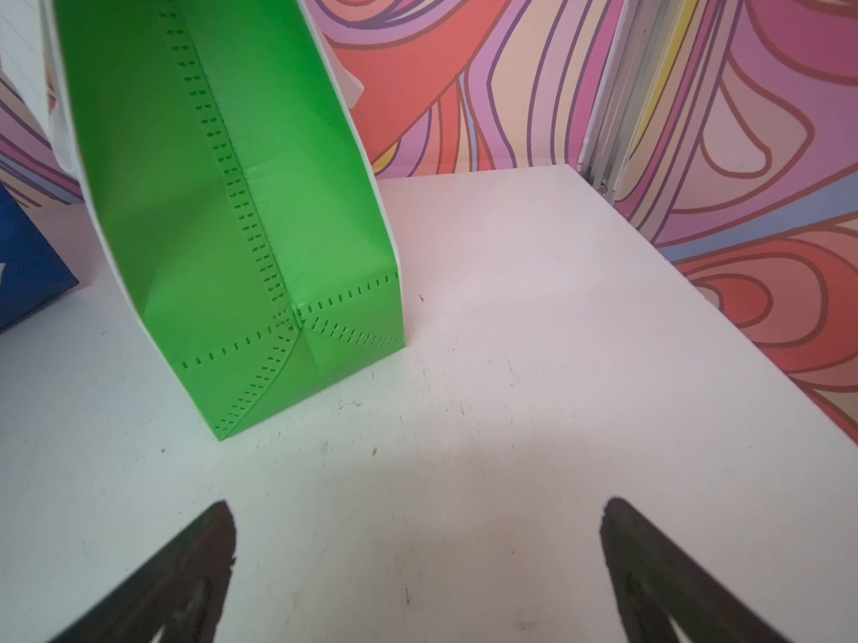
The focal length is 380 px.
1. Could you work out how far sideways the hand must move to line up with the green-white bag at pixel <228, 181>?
left: 7.6 cm
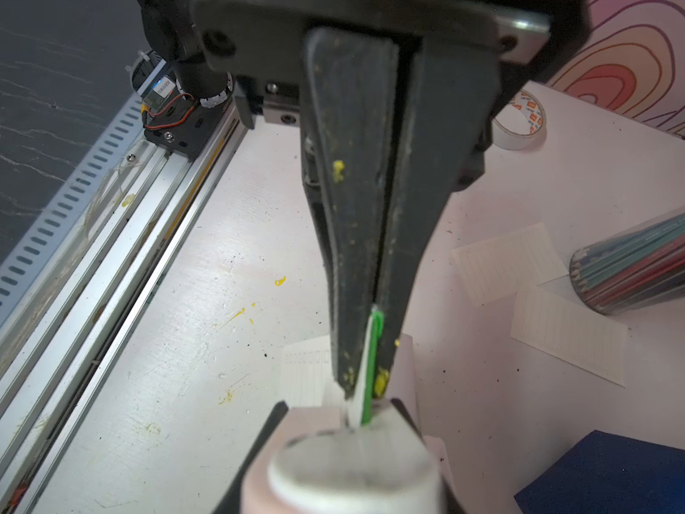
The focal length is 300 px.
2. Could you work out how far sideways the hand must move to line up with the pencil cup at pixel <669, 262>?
right: 30.9 cm
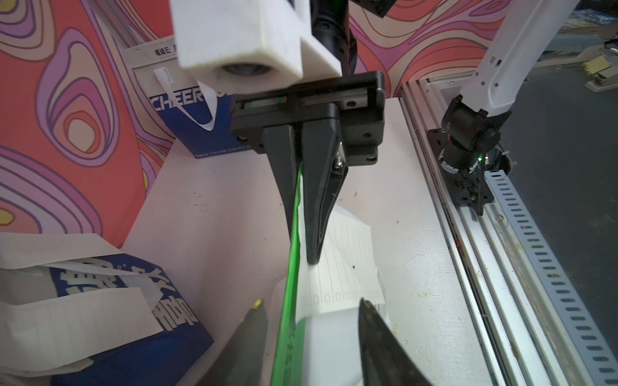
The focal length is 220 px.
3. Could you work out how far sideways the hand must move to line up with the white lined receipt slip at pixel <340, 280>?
right: 2.0 cm
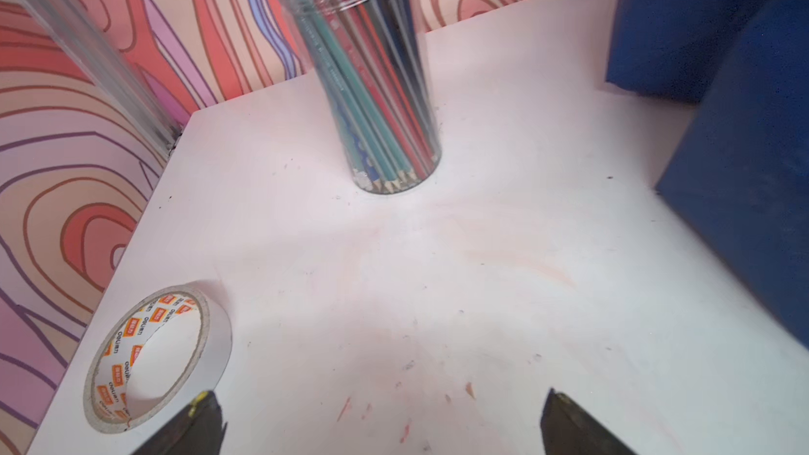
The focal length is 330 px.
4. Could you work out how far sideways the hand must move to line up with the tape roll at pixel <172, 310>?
left: 15.9 cm
